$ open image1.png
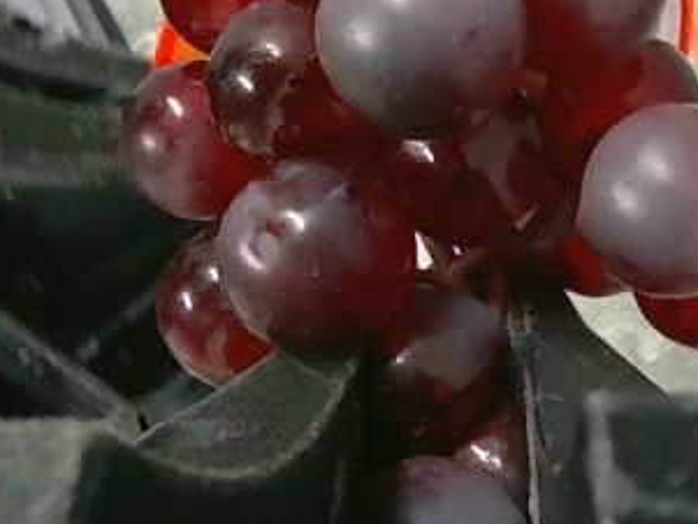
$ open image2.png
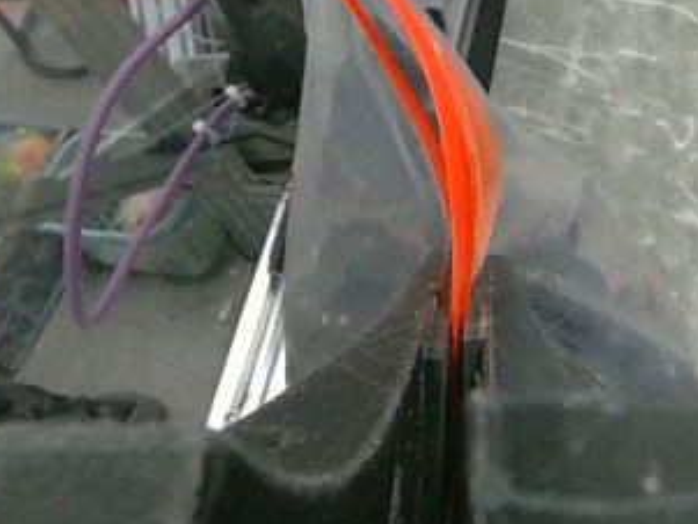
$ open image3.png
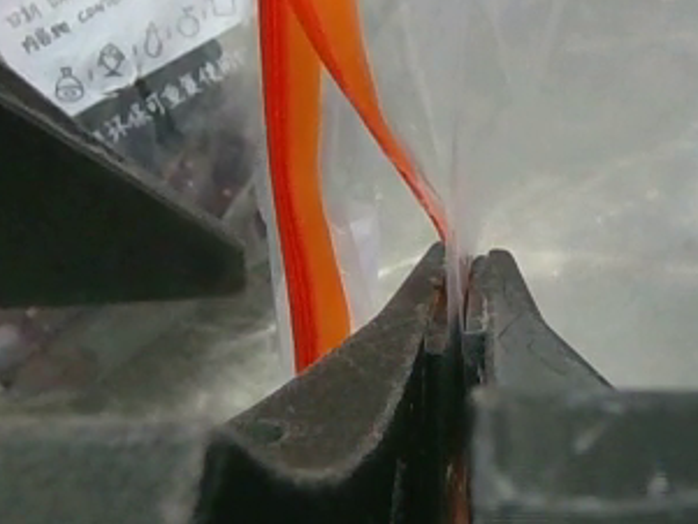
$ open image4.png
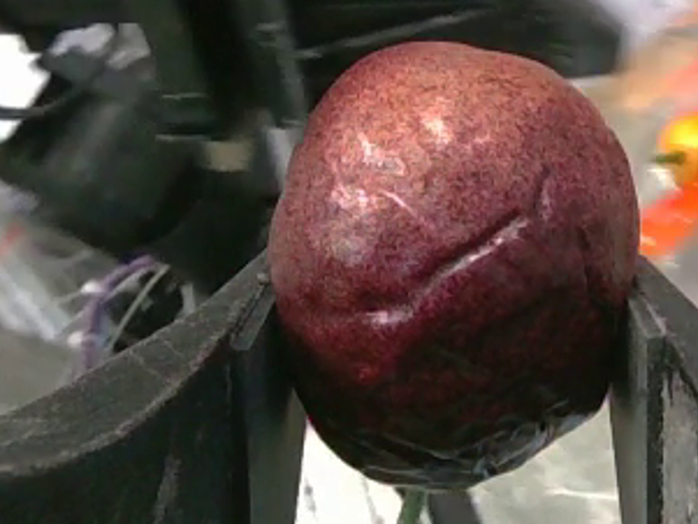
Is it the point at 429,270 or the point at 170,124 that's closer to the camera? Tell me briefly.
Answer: It's the point at 429,270.
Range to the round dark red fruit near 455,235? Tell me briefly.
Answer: About 4.1 inches from the camera.
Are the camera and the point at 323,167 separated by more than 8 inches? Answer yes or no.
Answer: no
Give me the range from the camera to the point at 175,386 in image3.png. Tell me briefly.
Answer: Its depth is about 17.6 inches.
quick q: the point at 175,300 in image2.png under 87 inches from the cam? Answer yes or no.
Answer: yes
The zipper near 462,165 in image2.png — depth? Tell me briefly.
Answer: Estimated at 5.0 inches.
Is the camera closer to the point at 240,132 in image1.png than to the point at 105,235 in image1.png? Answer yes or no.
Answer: yes
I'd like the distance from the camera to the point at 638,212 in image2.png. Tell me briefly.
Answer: Roughly 18.7 inches from the viewpoint.
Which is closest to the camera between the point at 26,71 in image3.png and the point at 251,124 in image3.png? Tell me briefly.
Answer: The point at 26,71 in image3.png is nearer the lens.
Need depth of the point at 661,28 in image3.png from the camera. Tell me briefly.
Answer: Looks like 18.5 inches.
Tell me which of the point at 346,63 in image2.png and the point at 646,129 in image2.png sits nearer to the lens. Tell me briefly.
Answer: The nearer one is the point at 346,63 in image2.png.
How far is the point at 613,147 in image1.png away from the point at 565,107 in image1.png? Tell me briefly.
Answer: Looks like 0.5 inches.
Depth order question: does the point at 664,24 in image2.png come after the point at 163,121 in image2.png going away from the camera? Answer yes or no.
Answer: no
